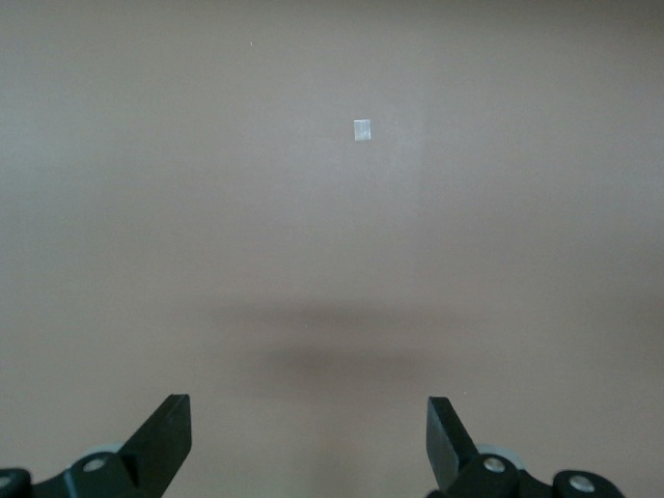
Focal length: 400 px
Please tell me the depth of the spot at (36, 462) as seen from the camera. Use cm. 68.6 cm
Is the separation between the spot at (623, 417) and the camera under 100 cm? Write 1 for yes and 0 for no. 1
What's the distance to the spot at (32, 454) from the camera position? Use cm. 68.5 cm
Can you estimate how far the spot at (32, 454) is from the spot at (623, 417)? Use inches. 38.5 in
